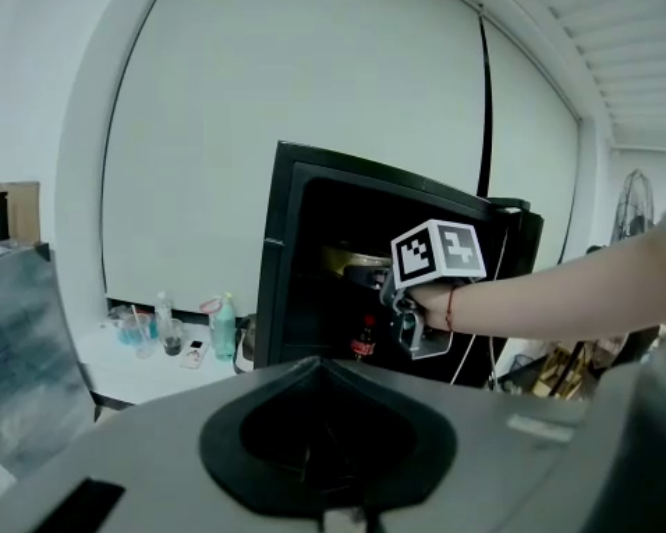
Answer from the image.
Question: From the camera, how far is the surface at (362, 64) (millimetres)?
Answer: Around 657 mm

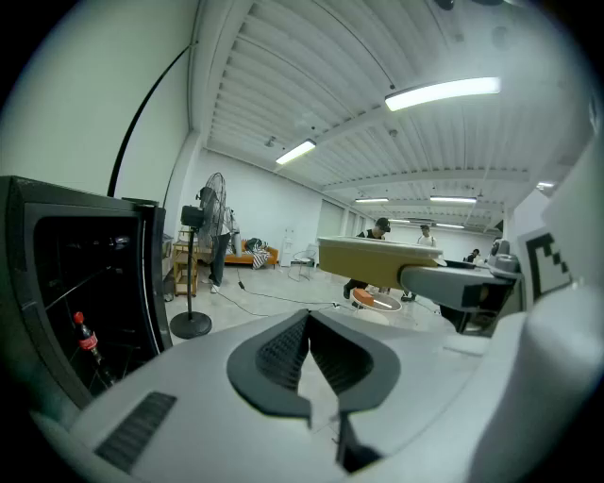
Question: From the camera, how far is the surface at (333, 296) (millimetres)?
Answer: Around 2528 mm

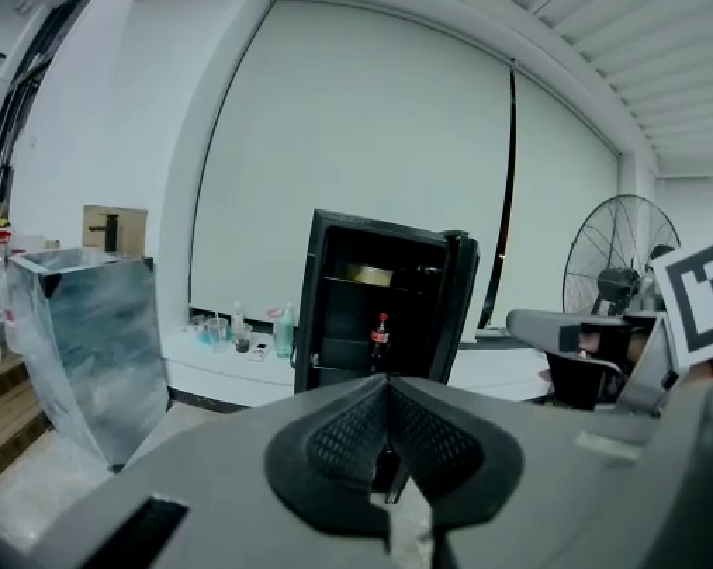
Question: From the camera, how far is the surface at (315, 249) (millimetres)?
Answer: Around 497 mm

